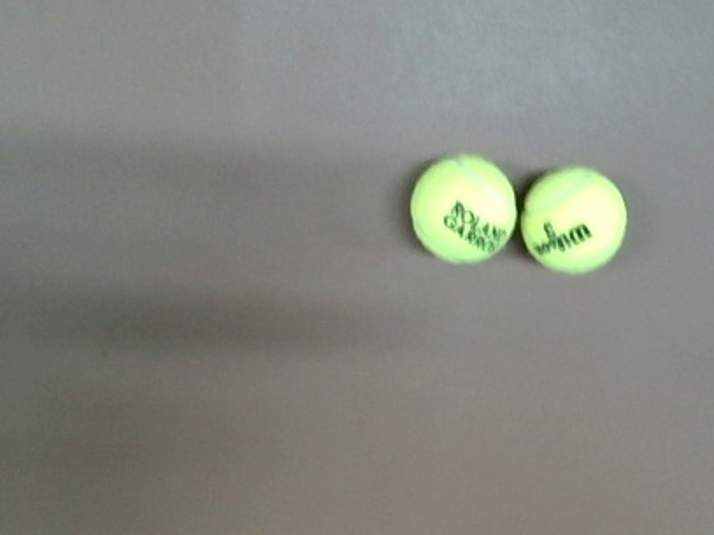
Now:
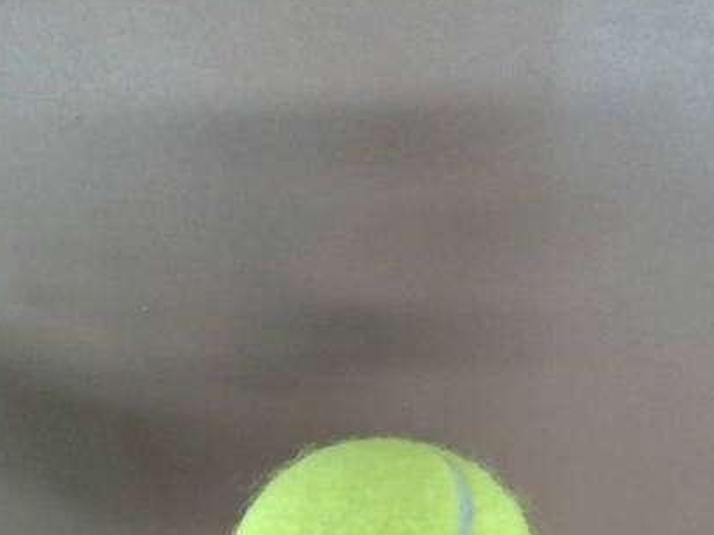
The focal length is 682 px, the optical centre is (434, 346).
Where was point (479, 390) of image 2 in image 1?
[186, 259]
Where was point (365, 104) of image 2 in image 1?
[85, 9]
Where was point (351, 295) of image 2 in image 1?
[73, 172]
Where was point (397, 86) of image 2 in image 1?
out of view
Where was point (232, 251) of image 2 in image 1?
out of view
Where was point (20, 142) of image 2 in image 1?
out of view
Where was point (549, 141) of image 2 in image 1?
[237, 56]
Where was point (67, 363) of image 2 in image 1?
out of view
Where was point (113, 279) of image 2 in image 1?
out of view
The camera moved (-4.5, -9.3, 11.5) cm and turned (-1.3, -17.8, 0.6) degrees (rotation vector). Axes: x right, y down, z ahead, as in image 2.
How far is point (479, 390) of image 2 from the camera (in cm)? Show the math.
Match in image 1: (186, 259)
Lens distortion: small
Without the rotation = (186, 259) rotated by (1.3, 17.8, -0.6) degrees = (407, 250)
Shift in y = 250 - 390 = -140 px
Pixels from centre = 250 - 346 = -96 px
Depth = (focal length * move down - pixels from centre * move ahead) / shift = (682 * (-9.3) - (-96) * 11.5) / (-140) = (-6342.6 - (-1104)) / (-140) = -5238.6 / (-140) = 37.4 cm
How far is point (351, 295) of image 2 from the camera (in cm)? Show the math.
Match in image 1: (73, 172)
Lens distortion: small
Without the rotation = (73, 172) rotated by (1.3, 17.8, -0.6) degrees = (310, 177)
Shift in y = 177 - 295 = -118 px
Pixels from centre = 177 - 346 = -169 px
Depth = (focal length * move down - pixels from centre * move ahead) / shift = (682 * (-9.3) - (-169) * 11.5) / (-118) = (-6342.6 - (-1943.5)) / (-118) = -4399.1 / (-118) = 37.3 cm
